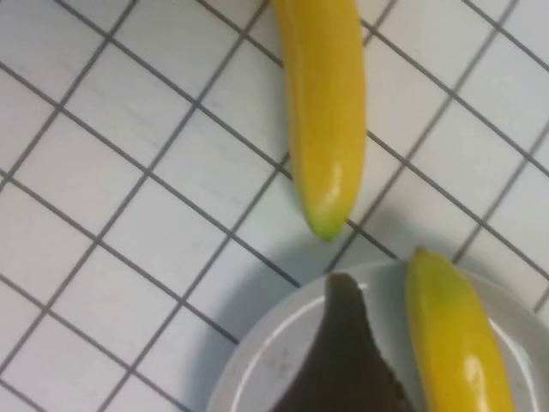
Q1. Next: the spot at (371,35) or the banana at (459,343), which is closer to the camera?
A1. The banana at (459,343) is nearer the lens.

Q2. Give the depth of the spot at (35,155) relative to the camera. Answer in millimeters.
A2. The spot at (35,155) sits about 244 mm away.

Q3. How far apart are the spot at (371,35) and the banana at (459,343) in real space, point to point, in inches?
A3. 5.8 in or so.

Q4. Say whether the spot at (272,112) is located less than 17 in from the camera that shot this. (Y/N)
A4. Y

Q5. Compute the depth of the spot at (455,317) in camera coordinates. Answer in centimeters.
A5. The spot at (455,317) sits about 21.1 cm away.

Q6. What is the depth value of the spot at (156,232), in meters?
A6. Roughly 0.249 m from the viewpoint.

